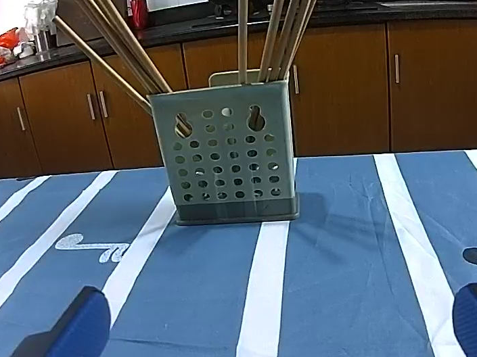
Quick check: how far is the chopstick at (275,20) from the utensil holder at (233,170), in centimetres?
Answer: approx. 15.2 centimetres
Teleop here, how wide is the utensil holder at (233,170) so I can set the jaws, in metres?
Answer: approx. 0.129 metres
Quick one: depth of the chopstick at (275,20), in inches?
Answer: approx. 12.4 inches
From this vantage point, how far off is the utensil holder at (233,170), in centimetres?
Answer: approx. 40.2 centimetres
